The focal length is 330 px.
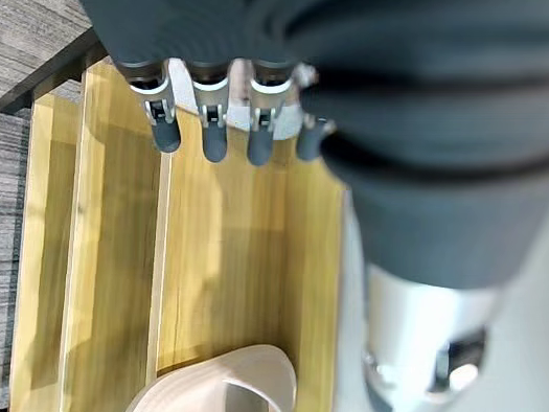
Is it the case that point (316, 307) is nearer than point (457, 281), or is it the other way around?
point (457, 281)

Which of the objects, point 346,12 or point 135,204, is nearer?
point 346,12

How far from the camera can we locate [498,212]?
0.161ft

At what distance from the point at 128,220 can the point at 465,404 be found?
0.435 metres

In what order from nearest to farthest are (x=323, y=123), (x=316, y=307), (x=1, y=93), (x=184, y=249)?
(x=323, y=123) < (x=184, y=249) < (x=316, y=307) < (x=1, y=93)

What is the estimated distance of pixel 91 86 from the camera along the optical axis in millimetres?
384

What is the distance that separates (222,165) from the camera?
34.6 centimetres

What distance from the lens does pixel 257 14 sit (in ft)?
0.206

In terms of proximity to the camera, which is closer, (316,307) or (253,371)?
(253,371)

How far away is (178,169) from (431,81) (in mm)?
272

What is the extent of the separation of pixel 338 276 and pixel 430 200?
0.366m

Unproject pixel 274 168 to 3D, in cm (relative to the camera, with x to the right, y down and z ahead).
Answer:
(-0.1, -4.8, 42.2)

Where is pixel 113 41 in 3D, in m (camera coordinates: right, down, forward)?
(-0.042, -0.042, 0.082)

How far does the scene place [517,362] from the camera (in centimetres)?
30.3

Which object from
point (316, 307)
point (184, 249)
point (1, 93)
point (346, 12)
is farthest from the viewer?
point (1, 93)

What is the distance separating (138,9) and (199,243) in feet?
0.875

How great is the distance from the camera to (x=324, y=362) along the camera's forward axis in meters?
0.401

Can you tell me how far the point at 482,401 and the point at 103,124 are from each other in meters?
0.513

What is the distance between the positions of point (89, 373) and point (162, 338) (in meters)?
0.191

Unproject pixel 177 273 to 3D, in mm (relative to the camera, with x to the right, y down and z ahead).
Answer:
(-91, 63, 295)

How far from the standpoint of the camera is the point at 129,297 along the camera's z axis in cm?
42.6

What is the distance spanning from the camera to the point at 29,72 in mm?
554

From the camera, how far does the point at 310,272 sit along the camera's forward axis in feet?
1.381
